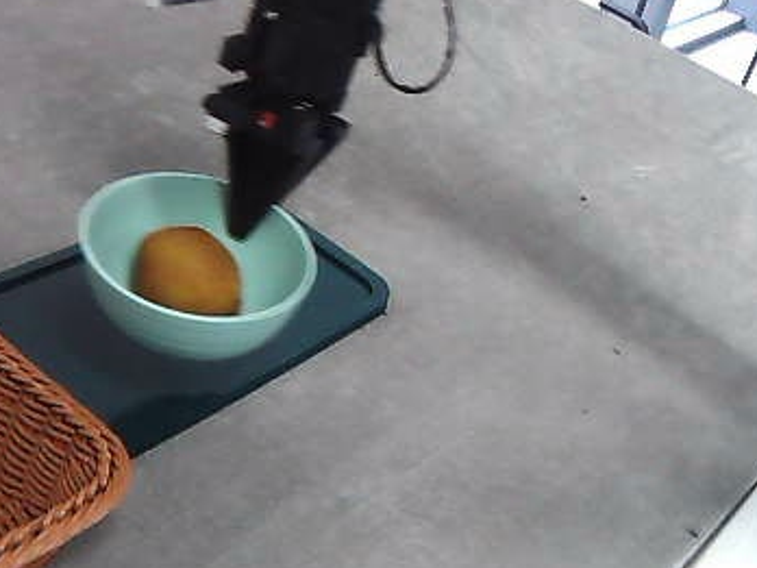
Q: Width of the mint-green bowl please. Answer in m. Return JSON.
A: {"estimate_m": 0.127}
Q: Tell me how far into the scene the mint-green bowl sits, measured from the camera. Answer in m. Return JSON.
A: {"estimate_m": 0.595}
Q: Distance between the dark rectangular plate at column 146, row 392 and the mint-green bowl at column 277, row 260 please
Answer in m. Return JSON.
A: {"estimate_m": 0.111}
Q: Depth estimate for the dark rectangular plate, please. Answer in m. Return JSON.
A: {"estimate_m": 0.569}
